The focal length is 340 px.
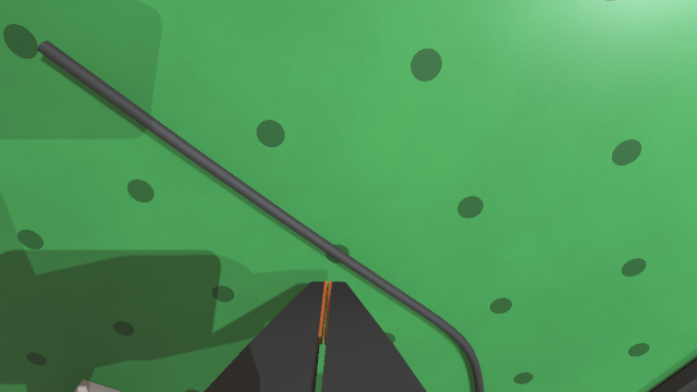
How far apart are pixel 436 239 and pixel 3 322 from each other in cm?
18.4

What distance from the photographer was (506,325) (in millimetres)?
143

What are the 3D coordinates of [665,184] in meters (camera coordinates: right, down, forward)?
(0.105, -0.004, 0.113)

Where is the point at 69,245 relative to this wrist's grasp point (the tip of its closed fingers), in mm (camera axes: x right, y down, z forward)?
(-96, -14, 2)

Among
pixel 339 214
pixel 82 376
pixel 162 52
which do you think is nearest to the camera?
pixel 162 52

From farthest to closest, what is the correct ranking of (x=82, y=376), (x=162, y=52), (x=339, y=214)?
(x=82, y=376)
(x=339, y=214)
(x=162, y=52)

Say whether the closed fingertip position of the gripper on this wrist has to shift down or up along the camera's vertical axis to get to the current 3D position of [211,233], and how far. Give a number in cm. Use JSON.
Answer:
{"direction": "up", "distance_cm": 1.9}

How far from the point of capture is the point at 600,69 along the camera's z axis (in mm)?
96

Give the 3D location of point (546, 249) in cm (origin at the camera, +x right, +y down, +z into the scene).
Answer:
(7.3, 1.9, 12.5)

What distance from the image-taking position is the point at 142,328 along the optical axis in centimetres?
14.5

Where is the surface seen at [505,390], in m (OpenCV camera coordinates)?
(0.076, 0.093, 0.164)

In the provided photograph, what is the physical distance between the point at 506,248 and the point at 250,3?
0.114m

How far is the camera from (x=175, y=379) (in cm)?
16.1

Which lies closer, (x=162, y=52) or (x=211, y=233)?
(x=162, y=52)

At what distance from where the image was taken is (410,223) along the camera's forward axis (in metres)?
0.120

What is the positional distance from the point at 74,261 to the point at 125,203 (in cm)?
3.7

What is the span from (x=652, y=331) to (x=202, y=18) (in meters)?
0.204

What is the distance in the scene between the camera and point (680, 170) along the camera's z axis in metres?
0.110

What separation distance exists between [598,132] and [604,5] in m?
0.036

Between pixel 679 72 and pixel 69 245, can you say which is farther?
pixel 69 245

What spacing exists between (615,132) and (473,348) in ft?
0.331

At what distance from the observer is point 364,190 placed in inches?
4.50

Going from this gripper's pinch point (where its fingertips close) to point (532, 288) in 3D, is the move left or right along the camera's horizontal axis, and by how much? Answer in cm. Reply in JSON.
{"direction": "right", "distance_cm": 7.9}

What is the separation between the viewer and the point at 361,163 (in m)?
0.110

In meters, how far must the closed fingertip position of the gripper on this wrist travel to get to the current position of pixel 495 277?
0.064

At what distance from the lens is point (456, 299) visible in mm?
137

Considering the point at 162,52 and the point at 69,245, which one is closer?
the point at 162,52
